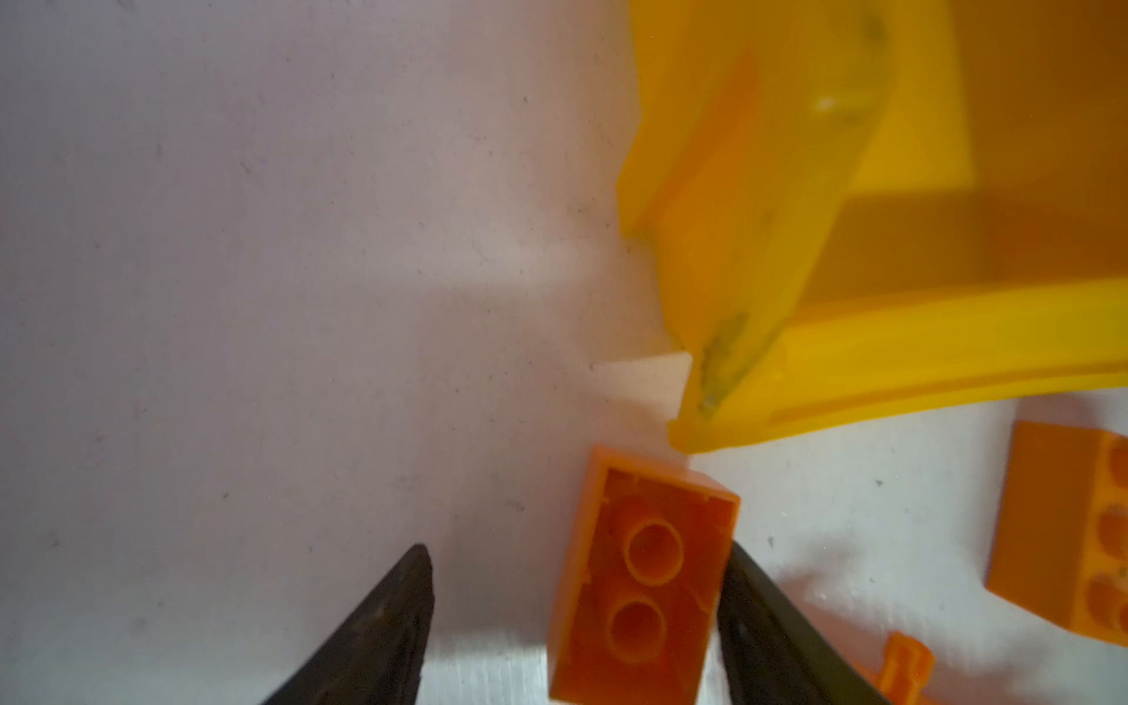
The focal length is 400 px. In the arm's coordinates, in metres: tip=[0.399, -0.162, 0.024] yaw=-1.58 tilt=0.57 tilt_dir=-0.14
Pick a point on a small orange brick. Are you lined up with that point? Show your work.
Small orange brick: at (644, 586)
Where the gripper would land: (564, 575)
Gap right in the image: about 0.017 m
Gap up in the image: about 0.000 m
Image right, in the arm's axes = (cos(yaw), sin(yaw)) = (cos(-1.58), sin(-1.58)) = (-0.009, -1.000)
Image up, in the arm's axes = (-sin(yaw), cos(yaw)) = (1.000, -0.009)
Move = gap right * image right + gap up * image up = 0.017 * (-0.009, -1.000) + 0.000 * (1.000, -0.009) = (0.000, -0.017) m
Goal = tip + move = (0.399, -0.162) + (0.000, -0.017) = (0.399, -0.179) m
Length of the move = sqrt(0.000^2 + (-0.017)^2) = 0.017 m
Lined up (within 0.02 m)? 0.017 < 0.02, so yes
